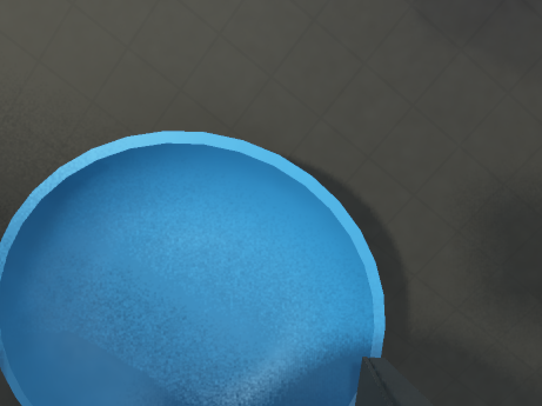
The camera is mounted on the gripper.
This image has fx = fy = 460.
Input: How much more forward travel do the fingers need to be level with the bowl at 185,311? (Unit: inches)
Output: Still 1.3 in.
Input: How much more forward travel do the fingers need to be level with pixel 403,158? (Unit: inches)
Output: Still 1.4 in.
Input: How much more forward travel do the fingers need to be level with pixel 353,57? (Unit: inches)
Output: Still 1.4 in.
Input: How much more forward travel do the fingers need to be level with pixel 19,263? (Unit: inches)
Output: Still 0.6 in.
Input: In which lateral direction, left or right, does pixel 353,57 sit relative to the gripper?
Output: Should be right.
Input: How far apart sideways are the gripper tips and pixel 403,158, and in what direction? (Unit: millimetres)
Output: That's 69 mm right.
